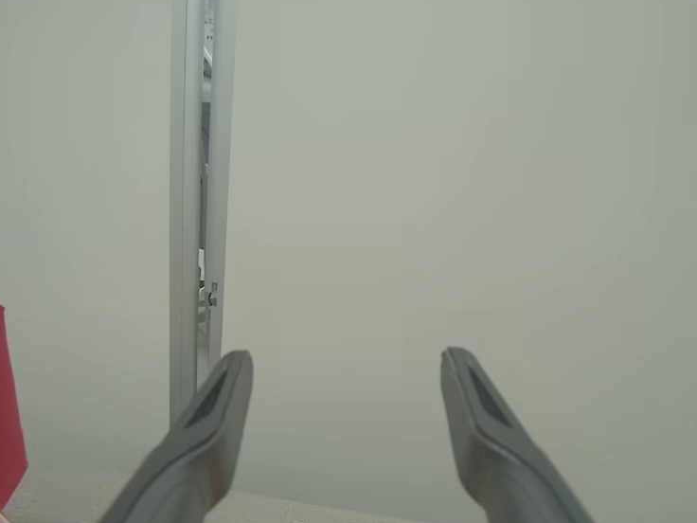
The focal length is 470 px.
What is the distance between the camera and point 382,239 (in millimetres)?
616

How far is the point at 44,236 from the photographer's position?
650mm

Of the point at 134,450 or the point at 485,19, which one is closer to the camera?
the point at 485,19

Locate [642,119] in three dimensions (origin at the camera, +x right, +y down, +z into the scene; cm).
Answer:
(34.6, -16.6, 57.7)

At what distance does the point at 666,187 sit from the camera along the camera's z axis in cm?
57.9

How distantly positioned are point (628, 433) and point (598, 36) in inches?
19.51

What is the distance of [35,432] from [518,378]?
0.72 metres

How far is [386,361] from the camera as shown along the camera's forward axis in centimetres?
63.0

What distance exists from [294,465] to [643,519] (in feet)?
1.63

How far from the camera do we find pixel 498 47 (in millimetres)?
585

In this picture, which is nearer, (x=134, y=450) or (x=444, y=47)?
(x=444, y=47)

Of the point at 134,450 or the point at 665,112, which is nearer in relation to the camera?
the point at 665,112

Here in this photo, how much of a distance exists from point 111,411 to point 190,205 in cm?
33.3

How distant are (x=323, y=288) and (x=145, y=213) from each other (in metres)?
0.26

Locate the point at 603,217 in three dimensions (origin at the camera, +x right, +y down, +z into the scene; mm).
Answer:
(312, -53, 589)

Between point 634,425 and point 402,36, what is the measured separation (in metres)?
0.58

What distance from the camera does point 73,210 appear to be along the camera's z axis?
64.4 cm

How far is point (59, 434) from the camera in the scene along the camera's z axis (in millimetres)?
683

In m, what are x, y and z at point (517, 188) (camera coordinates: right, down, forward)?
(0.207, -0.089, 0.596)

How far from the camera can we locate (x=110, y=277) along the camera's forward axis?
649mm

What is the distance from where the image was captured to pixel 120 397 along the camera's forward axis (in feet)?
2.19
